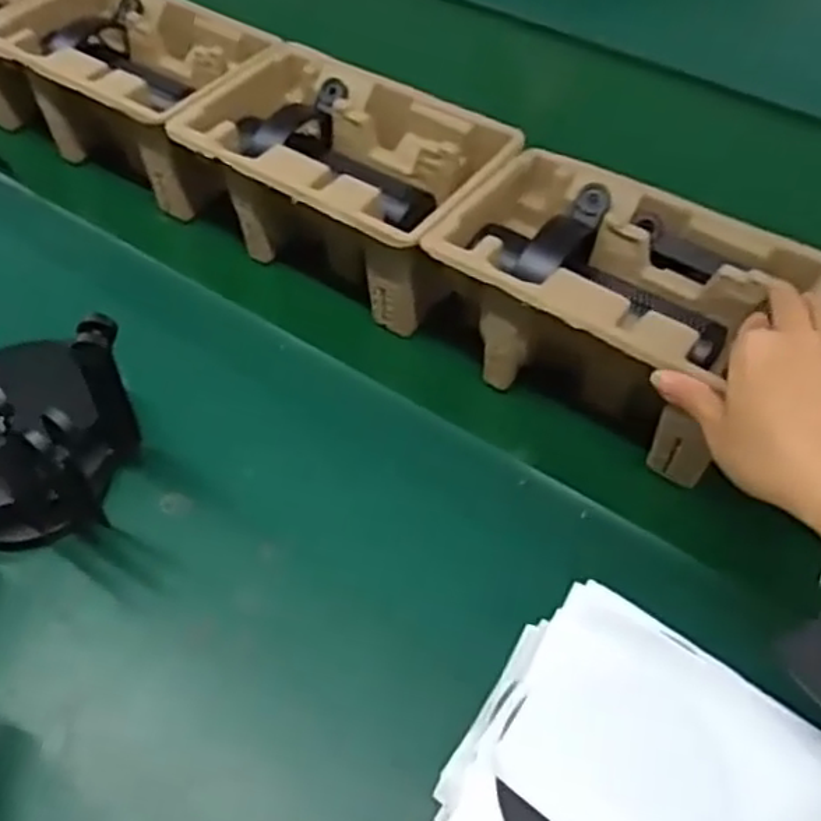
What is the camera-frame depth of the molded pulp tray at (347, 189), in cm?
65.3
